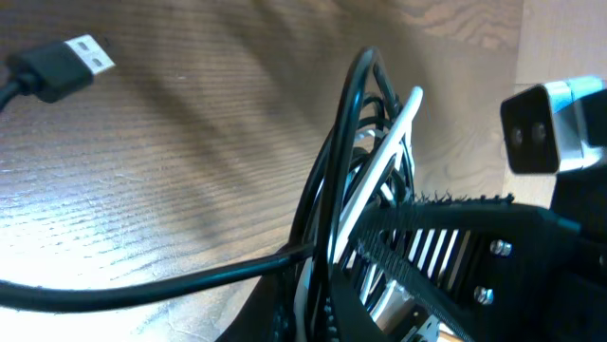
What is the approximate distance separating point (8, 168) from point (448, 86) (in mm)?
481

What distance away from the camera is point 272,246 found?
243 mm

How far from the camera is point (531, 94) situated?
14.4 cm

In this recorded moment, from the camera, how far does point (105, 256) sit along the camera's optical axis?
0.159 meters

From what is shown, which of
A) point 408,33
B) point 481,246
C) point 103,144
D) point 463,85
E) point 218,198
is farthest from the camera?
point 463,85

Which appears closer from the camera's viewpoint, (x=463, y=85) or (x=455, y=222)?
(x=455, y=222)

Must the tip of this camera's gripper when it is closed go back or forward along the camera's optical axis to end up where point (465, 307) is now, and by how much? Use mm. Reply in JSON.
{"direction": "forward", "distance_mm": 32}

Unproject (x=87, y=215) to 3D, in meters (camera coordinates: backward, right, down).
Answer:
(-0.151, -0.108, 0.022)

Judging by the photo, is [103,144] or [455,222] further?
[103,144]

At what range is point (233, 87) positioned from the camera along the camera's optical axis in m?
0.199

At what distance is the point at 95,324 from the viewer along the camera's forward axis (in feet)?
0.526

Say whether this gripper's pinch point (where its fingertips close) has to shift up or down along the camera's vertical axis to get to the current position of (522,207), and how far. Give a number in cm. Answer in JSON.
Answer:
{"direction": "up", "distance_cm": 1.9}

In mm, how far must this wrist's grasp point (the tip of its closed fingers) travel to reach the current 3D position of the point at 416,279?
65

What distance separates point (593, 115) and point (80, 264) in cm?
24.2

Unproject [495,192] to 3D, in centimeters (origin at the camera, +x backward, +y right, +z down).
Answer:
(-75.9, 47.1, 5.2)

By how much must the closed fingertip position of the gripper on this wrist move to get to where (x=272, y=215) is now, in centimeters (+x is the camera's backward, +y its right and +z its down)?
(-14.4, -2.5, 0.0)

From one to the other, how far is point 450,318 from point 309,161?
16.1 cm

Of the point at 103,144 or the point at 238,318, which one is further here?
the point at 103,144

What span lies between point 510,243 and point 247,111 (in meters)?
0.164

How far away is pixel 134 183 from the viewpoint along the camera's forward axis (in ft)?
0.539

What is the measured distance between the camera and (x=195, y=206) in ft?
0.629

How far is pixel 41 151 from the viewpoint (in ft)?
0.442

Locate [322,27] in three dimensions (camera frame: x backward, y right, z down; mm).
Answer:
(-249, 14, -117)

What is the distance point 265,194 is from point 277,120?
0.183ft

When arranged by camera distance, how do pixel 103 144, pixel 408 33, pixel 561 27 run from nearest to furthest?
pixel 103 144 < pixel 408 33 < pixel 561 27

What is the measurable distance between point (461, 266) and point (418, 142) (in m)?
0.296

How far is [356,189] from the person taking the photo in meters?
0.102
